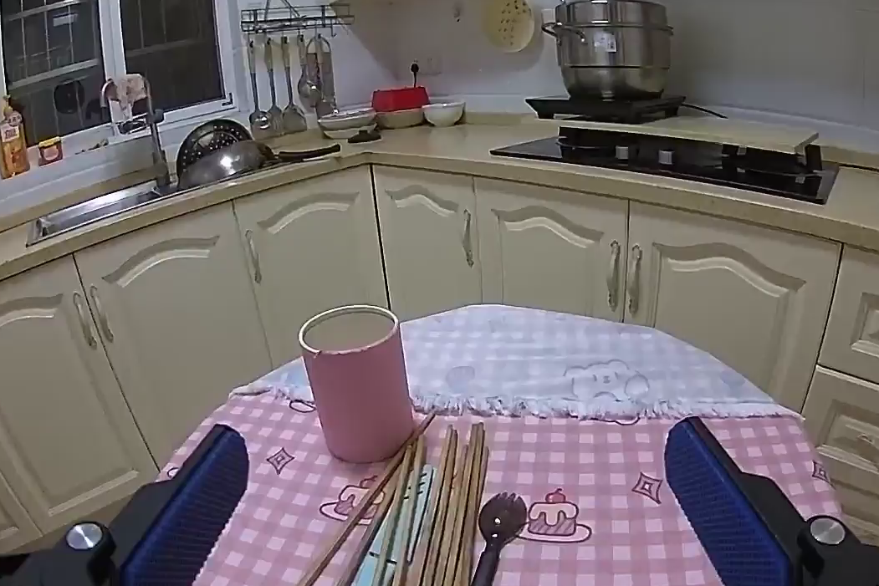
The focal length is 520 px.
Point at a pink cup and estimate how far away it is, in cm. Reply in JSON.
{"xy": [377, 434], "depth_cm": 40.0}
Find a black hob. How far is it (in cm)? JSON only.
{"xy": [804, 177], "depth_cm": 86.5}
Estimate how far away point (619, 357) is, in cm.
51.6
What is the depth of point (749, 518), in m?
0.075
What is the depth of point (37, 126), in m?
1.229
